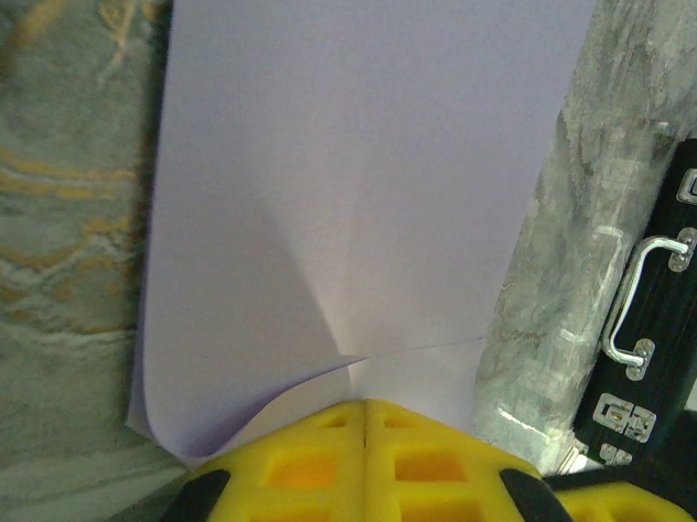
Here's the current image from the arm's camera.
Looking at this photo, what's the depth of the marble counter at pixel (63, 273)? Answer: 44 millimeters
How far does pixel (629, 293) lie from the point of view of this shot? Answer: 330 millimeters
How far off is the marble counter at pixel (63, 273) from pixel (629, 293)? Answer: 379 millimeters
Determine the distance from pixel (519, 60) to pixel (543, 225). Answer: 69 millimeters
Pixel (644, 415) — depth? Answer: 348 millimeters
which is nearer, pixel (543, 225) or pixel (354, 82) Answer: Pixel (354, 82)
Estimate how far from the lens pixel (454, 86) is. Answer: 82 millimeters
